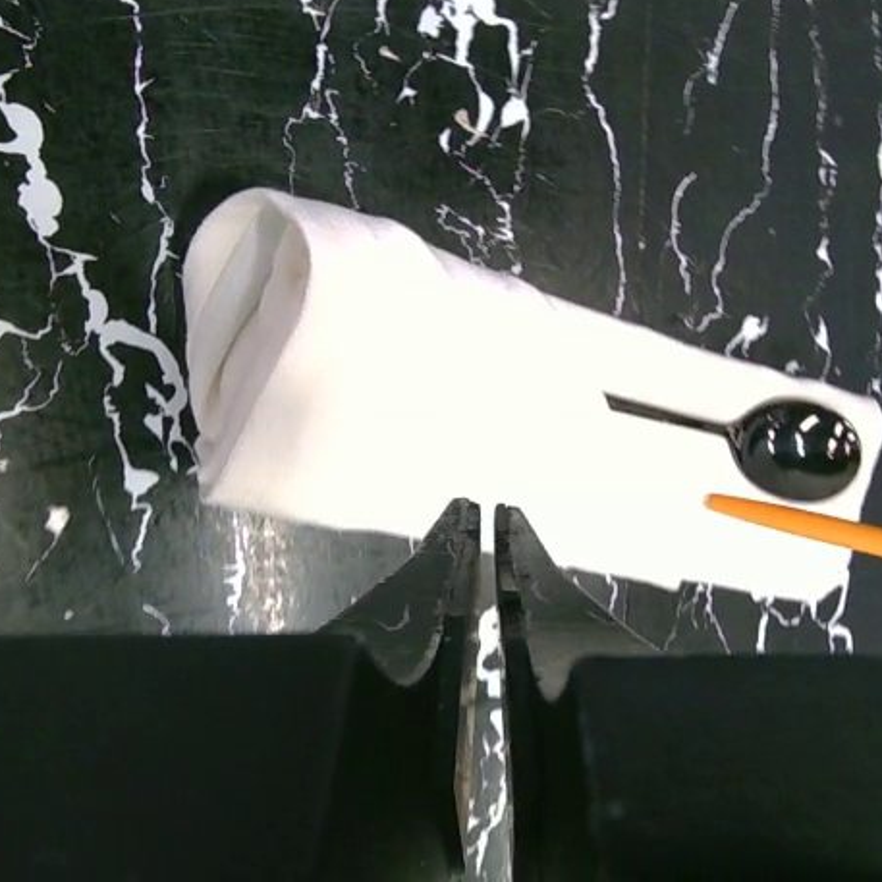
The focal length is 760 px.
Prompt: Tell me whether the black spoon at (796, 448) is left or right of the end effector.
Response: right

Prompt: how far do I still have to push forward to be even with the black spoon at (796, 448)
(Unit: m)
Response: 0.091

